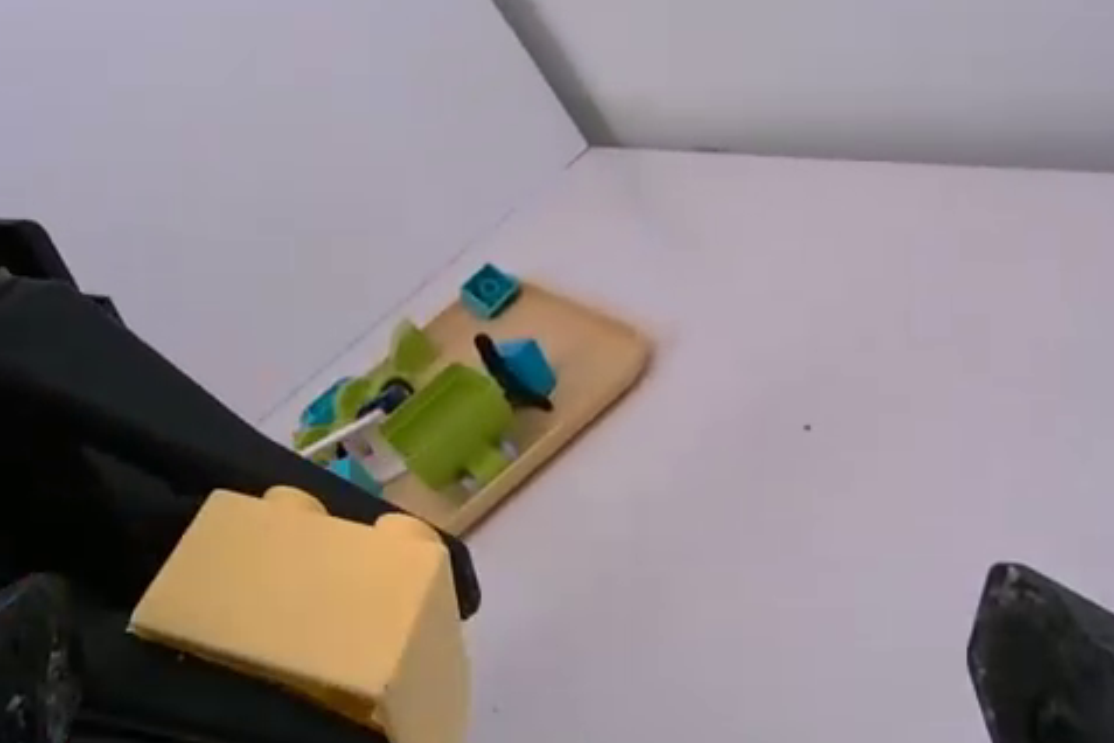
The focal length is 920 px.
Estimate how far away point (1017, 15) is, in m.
0.424
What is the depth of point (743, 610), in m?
0.328
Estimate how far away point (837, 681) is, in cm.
28.5
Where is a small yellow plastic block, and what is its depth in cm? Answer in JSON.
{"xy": [293, 594], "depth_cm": 10.3}
